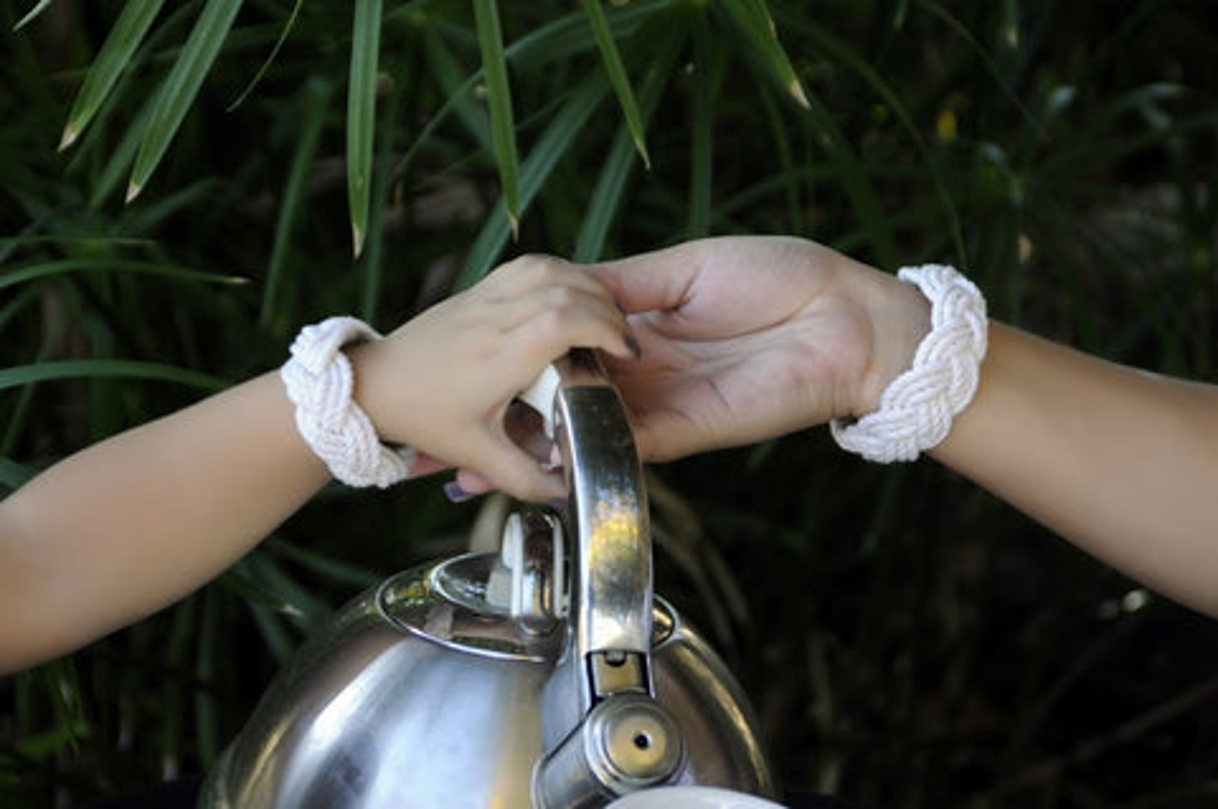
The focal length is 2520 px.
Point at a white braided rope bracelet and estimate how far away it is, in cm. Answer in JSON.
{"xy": [927, 376], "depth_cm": 94.4}
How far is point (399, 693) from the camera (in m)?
0.78
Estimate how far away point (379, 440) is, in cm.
91.1
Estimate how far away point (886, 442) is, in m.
0.95
